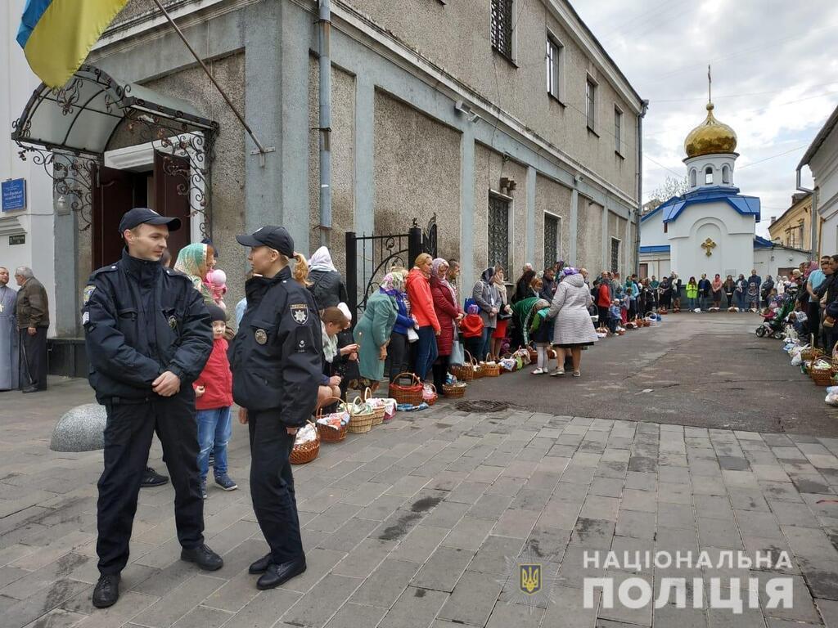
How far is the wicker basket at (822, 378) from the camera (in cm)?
828.5
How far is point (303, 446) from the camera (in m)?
5.01
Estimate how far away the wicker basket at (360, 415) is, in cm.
601.2
